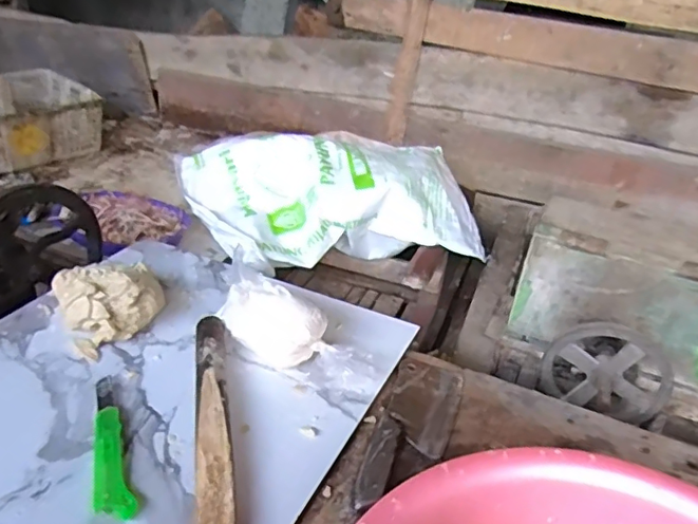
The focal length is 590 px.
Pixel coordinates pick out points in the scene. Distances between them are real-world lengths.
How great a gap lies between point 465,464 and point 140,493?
31.0cm

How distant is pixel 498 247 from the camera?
58.65 inches

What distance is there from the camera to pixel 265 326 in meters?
0.725

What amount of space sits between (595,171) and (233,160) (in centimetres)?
98.3

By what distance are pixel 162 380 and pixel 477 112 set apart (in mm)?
1331

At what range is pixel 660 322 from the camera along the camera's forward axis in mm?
1001

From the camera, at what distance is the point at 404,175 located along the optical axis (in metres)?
1.367

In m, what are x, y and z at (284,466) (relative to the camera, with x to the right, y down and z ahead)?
(-0.065, 0.207, 0.606)

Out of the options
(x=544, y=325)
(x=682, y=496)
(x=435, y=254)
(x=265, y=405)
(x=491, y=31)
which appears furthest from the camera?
(x=491, y=31)

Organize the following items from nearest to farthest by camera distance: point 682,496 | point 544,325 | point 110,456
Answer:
1. point 682,496
2. point 110,456
3. point 544,325

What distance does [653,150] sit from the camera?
1.593 meters

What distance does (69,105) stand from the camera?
168.5cm

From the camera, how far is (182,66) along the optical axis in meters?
1.952

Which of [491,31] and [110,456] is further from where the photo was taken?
[491,31]

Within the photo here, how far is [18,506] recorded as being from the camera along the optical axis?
55.4cm

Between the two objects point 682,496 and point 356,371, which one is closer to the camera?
point 682,496

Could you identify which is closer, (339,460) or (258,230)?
(339,460)

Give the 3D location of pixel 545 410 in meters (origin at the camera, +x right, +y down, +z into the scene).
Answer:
(0.237, 0.179, 0.720)

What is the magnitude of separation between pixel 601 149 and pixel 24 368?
147.4 centimetres

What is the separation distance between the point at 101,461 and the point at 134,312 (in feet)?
0.704

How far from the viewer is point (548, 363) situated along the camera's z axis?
3.272 ft

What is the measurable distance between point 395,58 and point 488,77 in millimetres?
272

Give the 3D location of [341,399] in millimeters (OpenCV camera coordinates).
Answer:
(-9, 163, 706)
